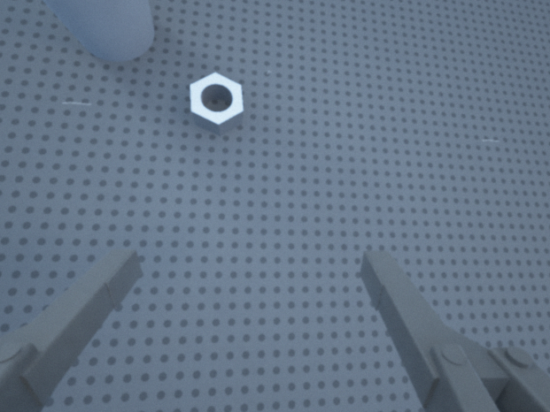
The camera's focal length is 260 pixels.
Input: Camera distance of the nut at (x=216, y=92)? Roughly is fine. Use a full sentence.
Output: The range from the camera to the nut at (x=216, y=92) is 21 centimetres.
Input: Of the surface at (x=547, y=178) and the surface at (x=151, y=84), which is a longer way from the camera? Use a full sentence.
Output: Of the surface at (x=547, y=178) and the surface at (x=151, y=84), the one farther from the camera is the surface at (x=547, y=178).
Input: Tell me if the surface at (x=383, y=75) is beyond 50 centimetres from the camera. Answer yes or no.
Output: No.
